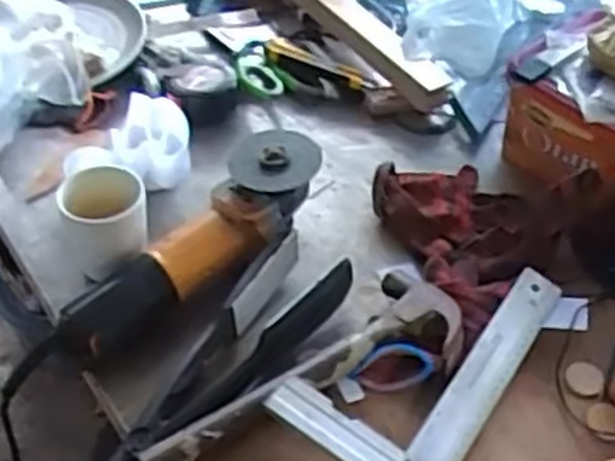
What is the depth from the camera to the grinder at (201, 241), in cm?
77.6
